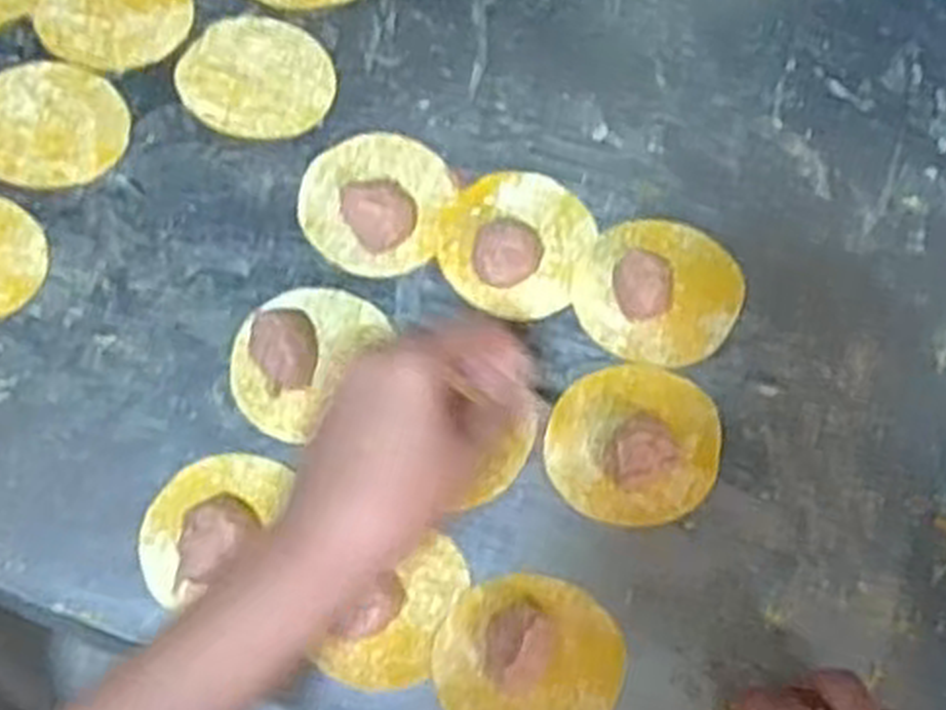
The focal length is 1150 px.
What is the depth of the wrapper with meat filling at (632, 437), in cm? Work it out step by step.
Edge pixels: (541, 446), (723, 446)
Actual span ≈ 8.6 cm
Span in the image = 723 − 541 = 182 px
Depth = focal length × actual span ÷ span in the image = 1150 × 8.6 ÷ 182 = 54.3 cm
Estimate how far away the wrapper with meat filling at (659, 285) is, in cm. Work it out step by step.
Edge pixels: (572, 295), (746, 295)
Actual span ≈ 8.6 cm
Span in the image = 746 − 572 = 174 px
Depth = focal length × actual span ÷ span in the image = 1150 × 8.6 ÷ 174 = 56.8 cm
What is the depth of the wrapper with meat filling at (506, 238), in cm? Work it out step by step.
Edge pixels: (542, 174), (487, 314)
Actual span ≈ 7.6 cm
Span in the image = √((542 − 487)² + (314 − 174)²) = 150 px
Depth = focal length × actual span ÷ span in the image = 1150 × 7.6 ÷ 150 = 58.3 cm
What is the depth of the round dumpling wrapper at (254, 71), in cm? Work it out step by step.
Edge pixels: (173, 78), (337, 78)
Actual span ≈ 8.9 cm
Span in the image = 337 − 173 = 164 px
Depth = focal length × actual span ÷ span in the image = 1150 × 8.9 ÷ 164 = 62.4 cm
